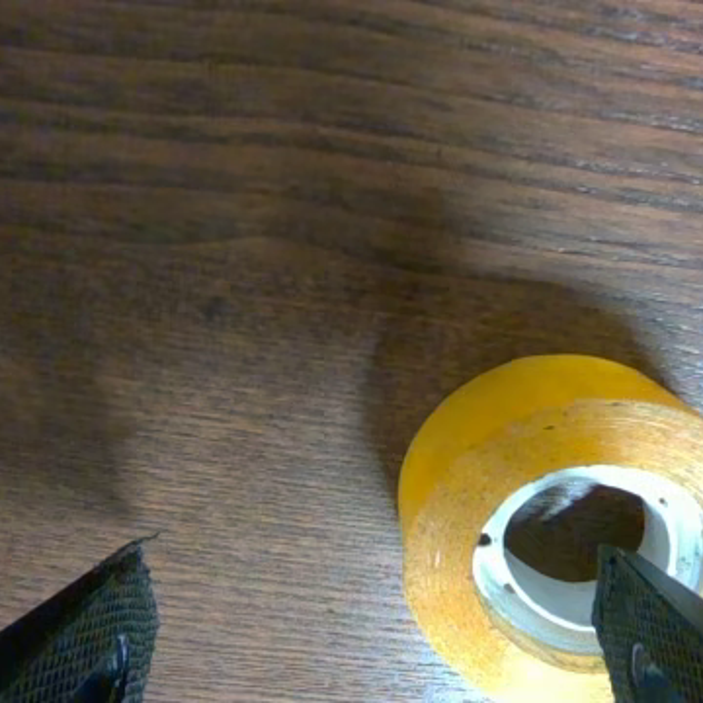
- The gripper should point straight at the tape roll. How far must it move in each in-plane direction, in cm? Return JSON. Positive means right and down.
- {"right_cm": 2, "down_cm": -3}
